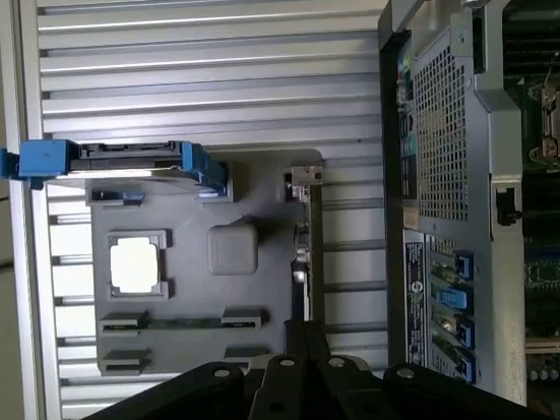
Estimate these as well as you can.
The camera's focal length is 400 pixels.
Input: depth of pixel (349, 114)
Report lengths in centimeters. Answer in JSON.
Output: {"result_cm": 37.9}
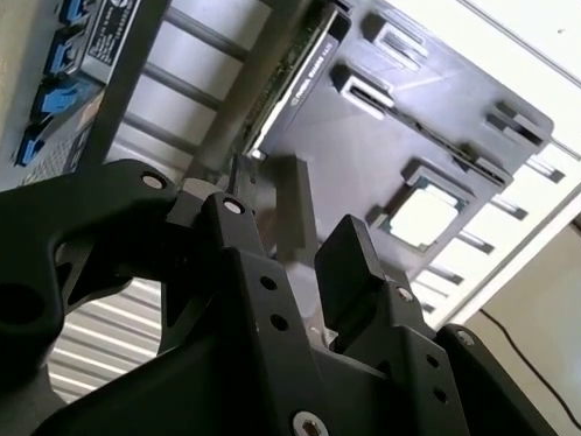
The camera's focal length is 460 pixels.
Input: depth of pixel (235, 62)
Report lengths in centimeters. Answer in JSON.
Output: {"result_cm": 31.1}
